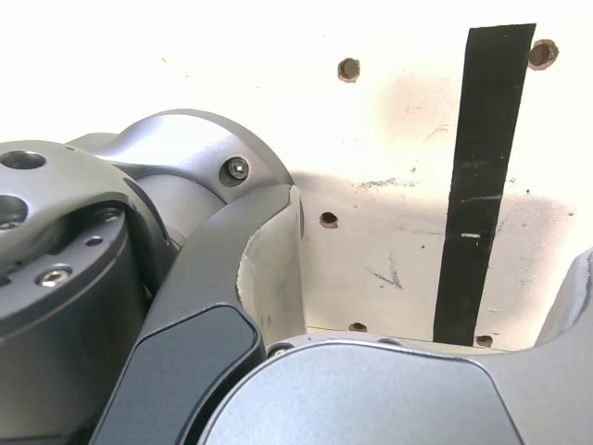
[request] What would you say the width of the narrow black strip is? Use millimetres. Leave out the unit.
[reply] 20
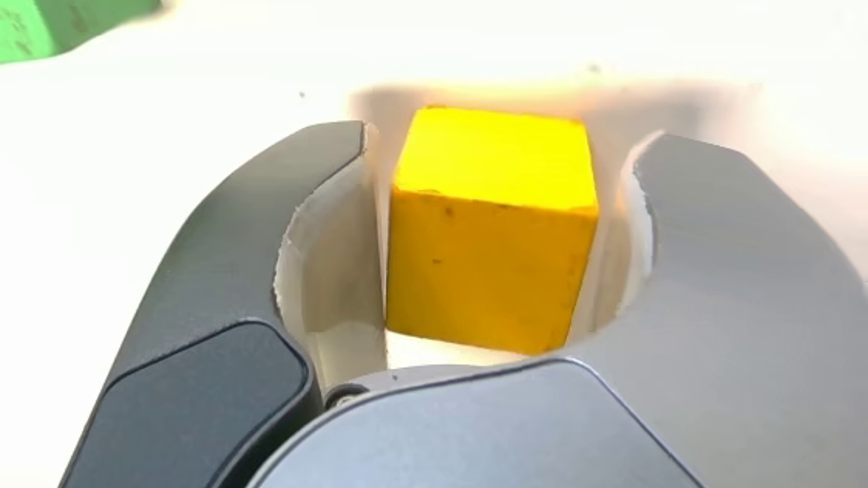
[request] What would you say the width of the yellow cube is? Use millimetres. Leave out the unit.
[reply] 37
